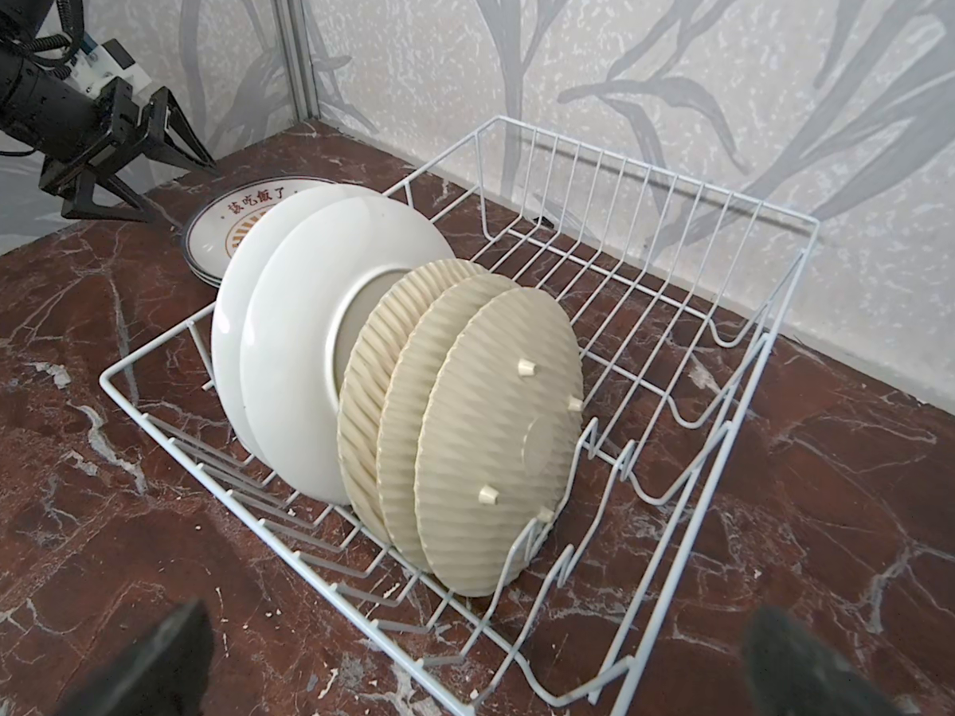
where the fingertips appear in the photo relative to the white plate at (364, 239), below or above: Below.
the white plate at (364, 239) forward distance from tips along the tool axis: 10.7 in.
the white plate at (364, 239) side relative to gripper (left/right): Left.
